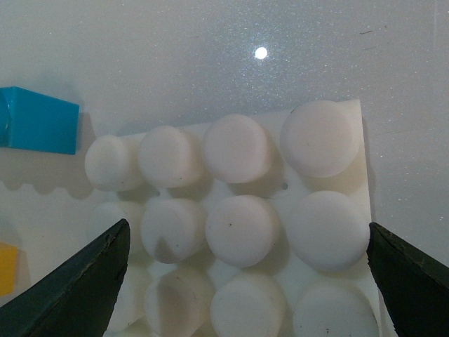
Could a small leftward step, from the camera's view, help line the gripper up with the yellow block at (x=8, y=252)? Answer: yes
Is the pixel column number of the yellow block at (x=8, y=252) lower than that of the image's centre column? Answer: yes
